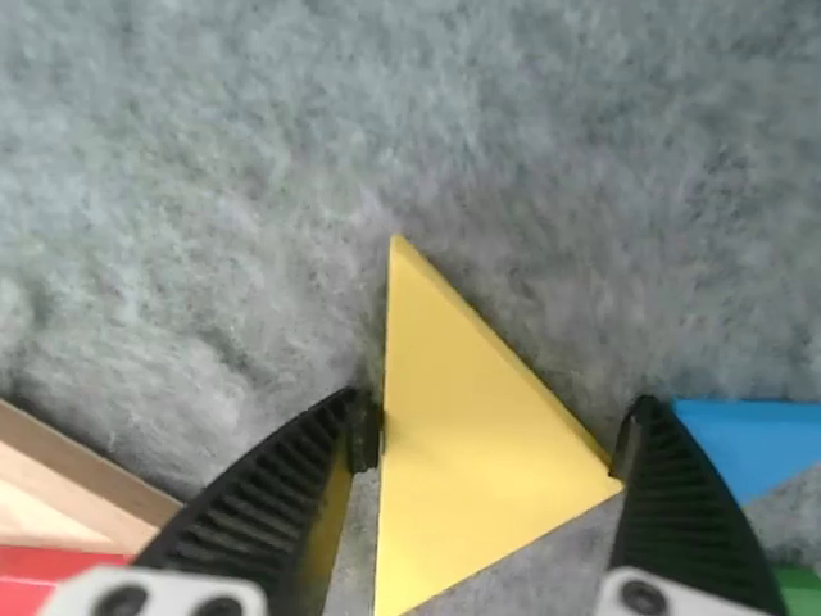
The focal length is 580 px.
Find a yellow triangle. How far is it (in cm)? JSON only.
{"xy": [491, 465], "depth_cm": 11.5}
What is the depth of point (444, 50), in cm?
9.0
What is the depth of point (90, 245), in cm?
10.4
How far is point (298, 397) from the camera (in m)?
0.116
